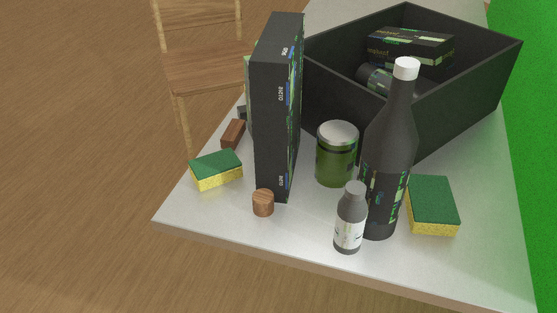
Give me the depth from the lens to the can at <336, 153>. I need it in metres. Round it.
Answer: It's 0.70 m away.
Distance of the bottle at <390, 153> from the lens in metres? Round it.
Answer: 0.55 m.
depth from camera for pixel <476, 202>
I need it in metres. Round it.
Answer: It's roughly 0.73 m from the lens.
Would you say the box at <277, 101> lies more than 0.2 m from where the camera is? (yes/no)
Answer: yes
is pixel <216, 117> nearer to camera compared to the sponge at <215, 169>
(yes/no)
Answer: no
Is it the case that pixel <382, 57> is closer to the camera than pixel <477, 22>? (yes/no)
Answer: yes
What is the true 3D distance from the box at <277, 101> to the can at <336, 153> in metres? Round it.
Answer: They're about 0.16 m apart.
